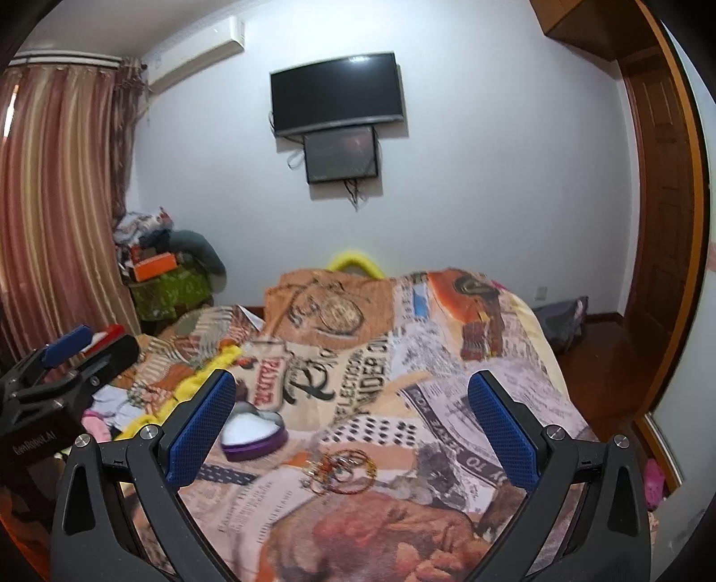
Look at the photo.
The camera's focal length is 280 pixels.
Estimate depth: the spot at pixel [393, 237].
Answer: roughly 1.55 meters
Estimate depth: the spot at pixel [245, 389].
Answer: roughly 0.45 meters
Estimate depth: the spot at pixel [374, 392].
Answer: roughly 0.43 meters
